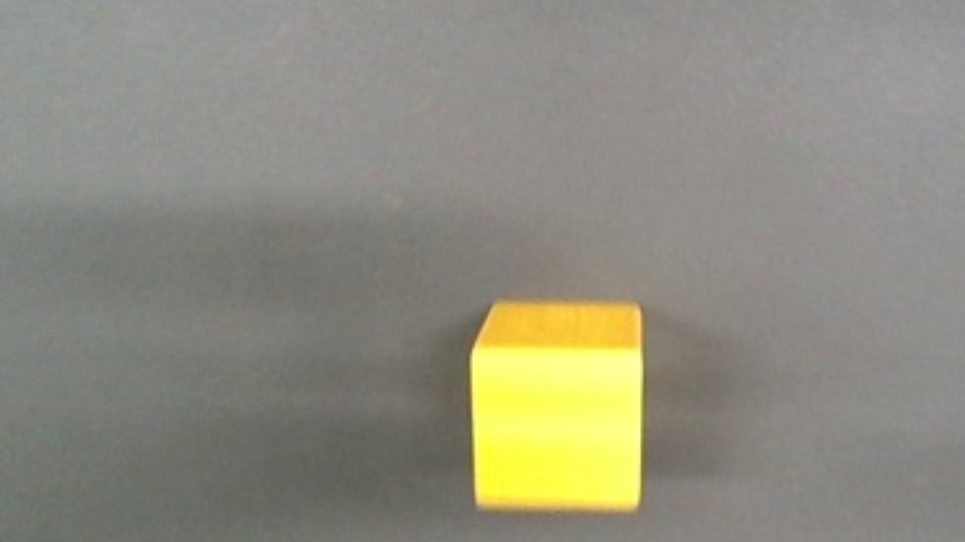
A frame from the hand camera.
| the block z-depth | 29 cm. |
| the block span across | 5 cm. |
